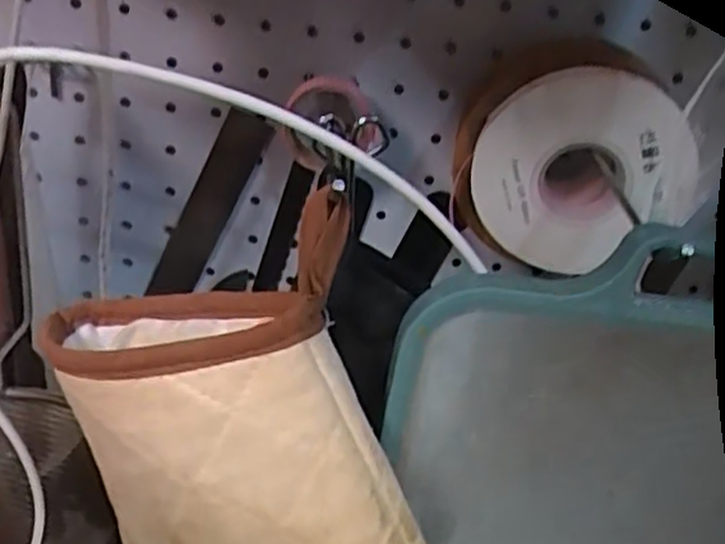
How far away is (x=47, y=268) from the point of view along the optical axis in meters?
0.465

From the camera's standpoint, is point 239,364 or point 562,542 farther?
point 562,542

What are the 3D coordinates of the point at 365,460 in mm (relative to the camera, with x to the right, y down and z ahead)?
(1, 67, 274)

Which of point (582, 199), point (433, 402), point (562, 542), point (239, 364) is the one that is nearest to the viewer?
point (239, 364)

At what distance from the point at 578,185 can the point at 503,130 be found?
0.238ft

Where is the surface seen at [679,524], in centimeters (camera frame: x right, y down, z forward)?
(13.6, 10.8, 33.1)

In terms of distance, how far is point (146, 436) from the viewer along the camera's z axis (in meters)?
0.278

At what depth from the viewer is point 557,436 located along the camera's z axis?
0.992 feet

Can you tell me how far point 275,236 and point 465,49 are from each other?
150mm

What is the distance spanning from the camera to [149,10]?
41.1cm

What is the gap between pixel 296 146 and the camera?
40.9 cm

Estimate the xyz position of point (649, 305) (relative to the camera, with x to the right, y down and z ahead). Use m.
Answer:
(0.103, 0.012, 0.277)

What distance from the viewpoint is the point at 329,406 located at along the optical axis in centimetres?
26.7

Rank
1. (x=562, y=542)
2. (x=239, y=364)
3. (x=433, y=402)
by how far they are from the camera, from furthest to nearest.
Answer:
(x=562, y=542) → (x=433, y=402) → (x=239, y=364)

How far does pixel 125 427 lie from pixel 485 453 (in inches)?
5.40

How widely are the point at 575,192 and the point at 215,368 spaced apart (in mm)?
224

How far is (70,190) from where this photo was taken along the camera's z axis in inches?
17.77

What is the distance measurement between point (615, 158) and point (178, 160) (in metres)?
0.238

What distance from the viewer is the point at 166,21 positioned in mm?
413

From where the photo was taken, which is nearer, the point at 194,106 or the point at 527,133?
the point at 527,133

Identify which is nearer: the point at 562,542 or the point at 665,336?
the point at 665,336

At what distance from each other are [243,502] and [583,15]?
0.299 metres

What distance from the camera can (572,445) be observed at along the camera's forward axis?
1.000 feet
